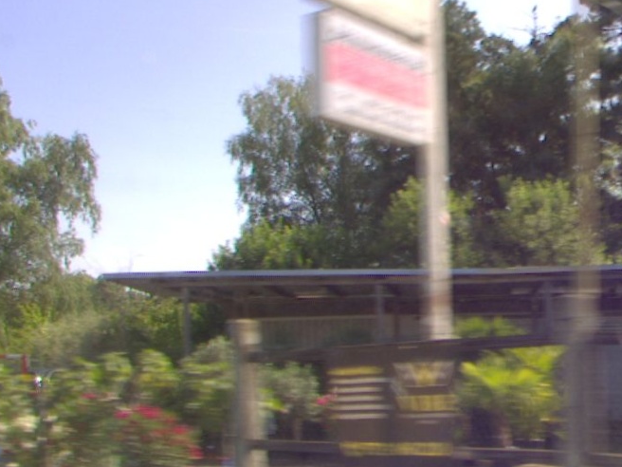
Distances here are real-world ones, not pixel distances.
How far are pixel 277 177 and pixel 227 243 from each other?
77.5ft

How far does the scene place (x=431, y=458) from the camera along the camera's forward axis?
6.43 metres

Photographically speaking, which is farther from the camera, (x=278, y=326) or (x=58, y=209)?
(x=58, y=209)

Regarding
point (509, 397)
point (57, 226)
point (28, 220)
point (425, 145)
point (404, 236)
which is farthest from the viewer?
point (57, 226)

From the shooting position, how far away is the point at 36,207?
5322cm

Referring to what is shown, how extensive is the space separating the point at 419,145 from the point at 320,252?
75.1 feet

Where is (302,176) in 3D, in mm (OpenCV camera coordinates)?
(-216, -2666, 48616)

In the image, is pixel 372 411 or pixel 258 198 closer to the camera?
pixel 372 411

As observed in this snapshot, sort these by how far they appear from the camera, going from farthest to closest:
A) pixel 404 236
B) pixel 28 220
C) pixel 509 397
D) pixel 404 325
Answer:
1. pixel 28 220
2. pixel 404 236
3. pixel 404 325
4. pixel 509 397

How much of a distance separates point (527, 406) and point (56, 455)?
717cm

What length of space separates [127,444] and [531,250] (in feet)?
65.7

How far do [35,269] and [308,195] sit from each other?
15721mm

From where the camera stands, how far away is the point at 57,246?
185ft

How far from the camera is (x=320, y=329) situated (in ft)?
74.9

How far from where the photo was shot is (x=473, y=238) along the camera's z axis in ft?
107

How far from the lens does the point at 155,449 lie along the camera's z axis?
909 cm

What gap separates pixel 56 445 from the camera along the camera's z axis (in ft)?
33.2

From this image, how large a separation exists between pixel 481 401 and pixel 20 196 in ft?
153

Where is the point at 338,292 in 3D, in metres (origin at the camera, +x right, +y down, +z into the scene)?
(0.66, 1.27, 21.50)

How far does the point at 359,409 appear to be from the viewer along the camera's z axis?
699 centimetres

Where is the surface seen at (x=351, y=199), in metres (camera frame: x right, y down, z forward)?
(2.09, -1.59, 47.41)

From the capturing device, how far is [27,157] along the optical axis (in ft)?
194

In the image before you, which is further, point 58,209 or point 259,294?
point 58,209
